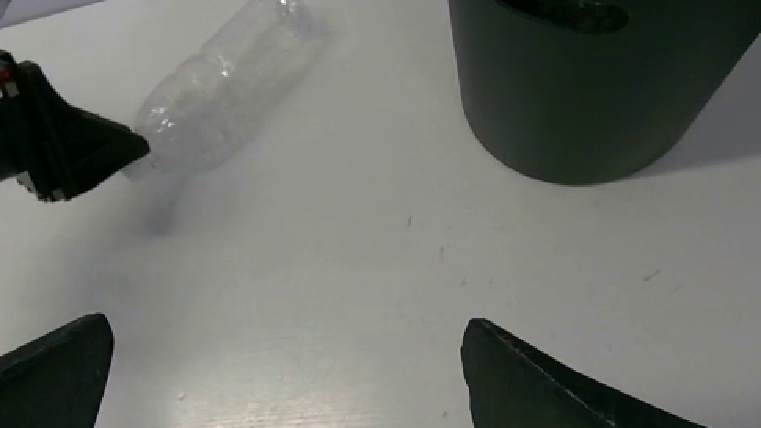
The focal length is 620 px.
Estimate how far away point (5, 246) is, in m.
0.59
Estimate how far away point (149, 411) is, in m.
0.51
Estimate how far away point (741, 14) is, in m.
0.27
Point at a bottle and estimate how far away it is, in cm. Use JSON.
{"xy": [211, 107], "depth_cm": 57.0}
